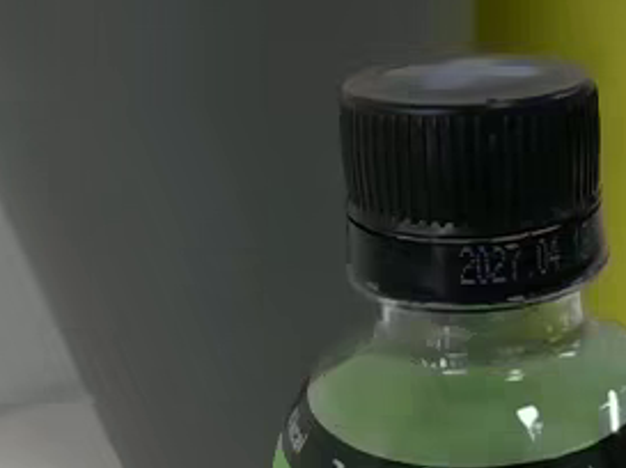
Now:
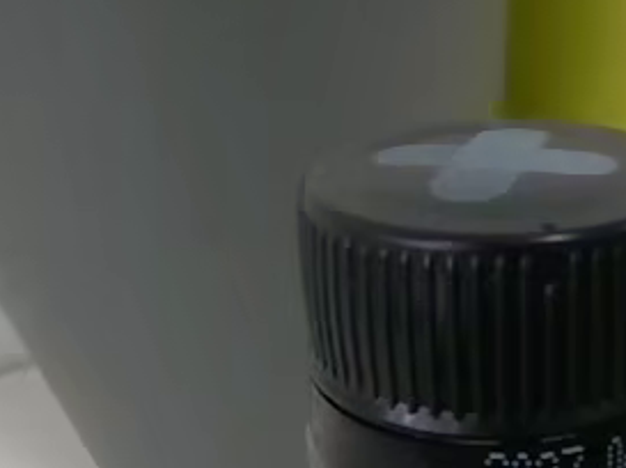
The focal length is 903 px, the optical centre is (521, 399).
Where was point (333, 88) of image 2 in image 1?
[326, 55]
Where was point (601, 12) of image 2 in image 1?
[557, 48]
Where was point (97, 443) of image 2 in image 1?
[118, 416]
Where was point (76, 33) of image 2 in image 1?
out of view
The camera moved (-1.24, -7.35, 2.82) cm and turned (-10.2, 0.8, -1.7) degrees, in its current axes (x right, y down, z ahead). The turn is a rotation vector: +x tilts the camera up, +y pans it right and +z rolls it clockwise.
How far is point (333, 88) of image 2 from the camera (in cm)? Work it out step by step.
Match in image 1: (326, 55)
Lens distortion: small
Corrected for the turn = (326, 55) rotated by (10.2, -0.8, 1.7) degrees = (308, -153)
Disparity in y = -153 − 88 = -241 px
Pixels from centre = -153 − 399 = -552 px
Depth = (focal length × move down − pixels from centre × move ahead) / disparity = (903 × (-7.35) − (-552) × 2.82) / (-241) = (-6637.05 − (-1556.64)) / (-241) = -5080.41 / (-241) = 21.1 cm
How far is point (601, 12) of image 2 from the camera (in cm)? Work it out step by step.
Match in image 1: (557, 48)
Lens distortion: small
Corrected for the turn = (557, 48) rotated by (10.2, -0.8, 1.7) degrees = (561, -152)
Disparity in y = -152 − 12 = -164 px
Pixels from centre = -152 − 399 = -551 px
Depth = (focal length × move down − pixels from centre × move ahead) / disparity = (903 × (-7.35) − (-551) × 2.82) / (-164) = (-6637.05 − (-1553.82)) / (-164) = -5083.23 / (-164) = 31.0 cm
